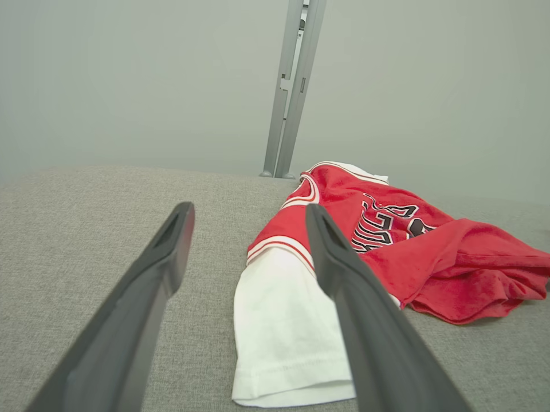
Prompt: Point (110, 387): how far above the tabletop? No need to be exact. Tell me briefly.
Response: It's 14 cm up.

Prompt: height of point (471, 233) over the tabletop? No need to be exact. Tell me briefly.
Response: It's 4 cm up.

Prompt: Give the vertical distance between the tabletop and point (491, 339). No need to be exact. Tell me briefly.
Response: It's 0 cm up.

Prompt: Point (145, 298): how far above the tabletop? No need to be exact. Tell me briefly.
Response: Its height is 15 cm.

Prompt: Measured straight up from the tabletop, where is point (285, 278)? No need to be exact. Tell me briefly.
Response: Its height is 3 cm.

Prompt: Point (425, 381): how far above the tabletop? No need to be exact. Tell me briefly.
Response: It's 15 cm up.

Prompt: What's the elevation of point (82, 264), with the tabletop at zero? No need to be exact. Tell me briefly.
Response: Its height is 0 cm.

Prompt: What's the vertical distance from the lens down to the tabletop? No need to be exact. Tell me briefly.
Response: It's 21 cm up.

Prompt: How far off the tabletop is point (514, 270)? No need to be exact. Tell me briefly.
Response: Its height is 3 cm.

